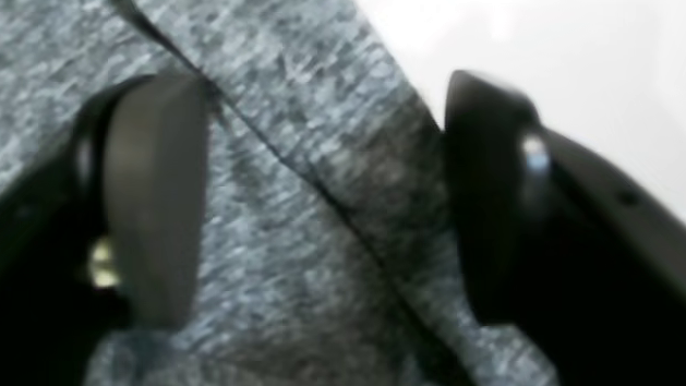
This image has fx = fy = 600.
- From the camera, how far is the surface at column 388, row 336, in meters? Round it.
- That's 0.13 meters.
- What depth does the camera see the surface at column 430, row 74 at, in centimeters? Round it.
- 12 centimeters.
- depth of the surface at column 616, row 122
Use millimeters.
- It's about 128 millimeters away.
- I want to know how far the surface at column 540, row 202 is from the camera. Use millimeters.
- The surface at column 540, row 202 sits about 81 millimeters away.
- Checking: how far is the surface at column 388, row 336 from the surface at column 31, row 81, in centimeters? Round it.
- Around 9 centimeters, point to point.
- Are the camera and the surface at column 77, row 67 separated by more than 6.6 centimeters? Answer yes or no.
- Yes.
